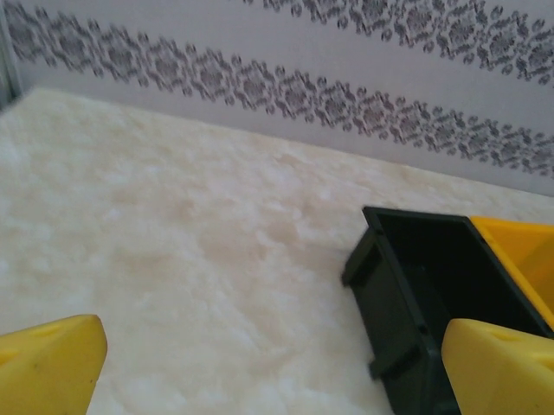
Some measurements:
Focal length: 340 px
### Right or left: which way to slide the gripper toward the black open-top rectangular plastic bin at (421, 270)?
right

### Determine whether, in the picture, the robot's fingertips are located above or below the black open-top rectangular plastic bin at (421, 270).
below

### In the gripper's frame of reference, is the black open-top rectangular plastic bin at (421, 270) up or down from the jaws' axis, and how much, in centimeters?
15.4 down

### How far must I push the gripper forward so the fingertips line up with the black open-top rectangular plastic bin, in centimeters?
24.2

